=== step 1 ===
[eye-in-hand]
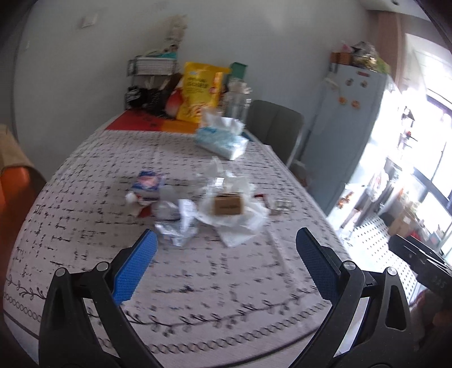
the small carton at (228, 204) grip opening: 47 millimeters
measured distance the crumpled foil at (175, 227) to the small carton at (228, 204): 88 millimeters
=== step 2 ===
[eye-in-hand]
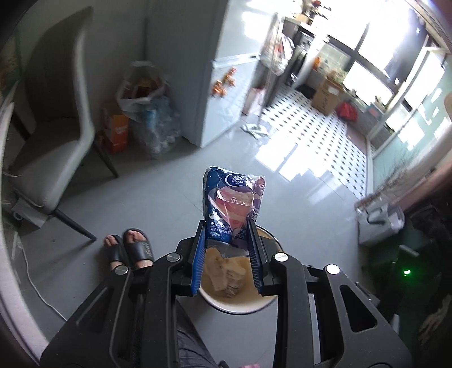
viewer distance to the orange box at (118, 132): 844 millimeters
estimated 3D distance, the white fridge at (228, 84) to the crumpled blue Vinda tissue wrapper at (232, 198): 885 millimeters
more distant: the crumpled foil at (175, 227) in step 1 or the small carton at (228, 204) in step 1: The small carton
